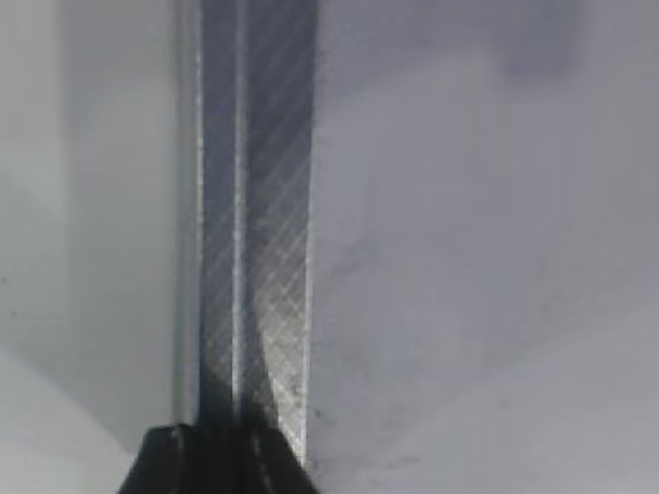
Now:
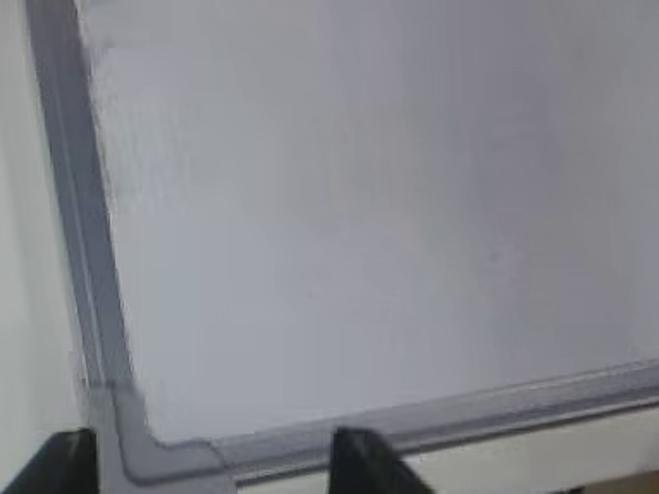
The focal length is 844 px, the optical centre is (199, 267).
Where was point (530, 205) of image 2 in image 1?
out of view
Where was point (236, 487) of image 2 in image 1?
out of view
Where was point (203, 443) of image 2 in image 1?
out of view
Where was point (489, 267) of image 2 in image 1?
out of view
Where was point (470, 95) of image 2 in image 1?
out of view
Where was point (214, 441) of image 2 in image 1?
out of view
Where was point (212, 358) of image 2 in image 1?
out of view
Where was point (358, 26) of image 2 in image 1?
out of view
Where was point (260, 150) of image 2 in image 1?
out of view
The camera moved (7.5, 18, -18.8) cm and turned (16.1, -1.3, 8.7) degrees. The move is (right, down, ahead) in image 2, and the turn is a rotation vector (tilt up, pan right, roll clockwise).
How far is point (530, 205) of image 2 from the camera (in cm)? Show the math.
In image 1: out of view, so can't triangulate
Depth ~ 34.3 cm
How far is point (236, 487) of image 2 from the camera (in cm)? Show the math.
In image 1: out of view, so can't triangulate
Depth ~ 31.6 cm
